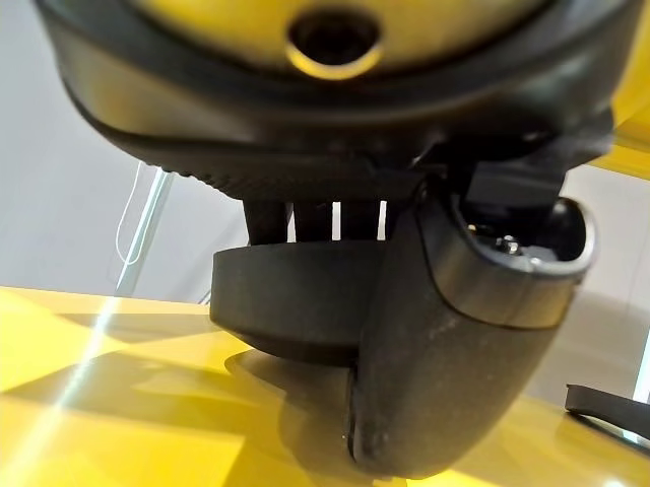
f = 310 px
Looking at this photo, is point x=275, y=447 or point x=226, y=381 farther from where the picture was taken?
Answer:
point x=226, y=381
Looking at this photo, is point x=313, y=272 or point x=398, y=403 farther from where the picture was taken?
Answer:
point x=313, y=272
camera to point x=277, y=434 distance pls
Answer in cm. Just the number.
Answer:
8.8
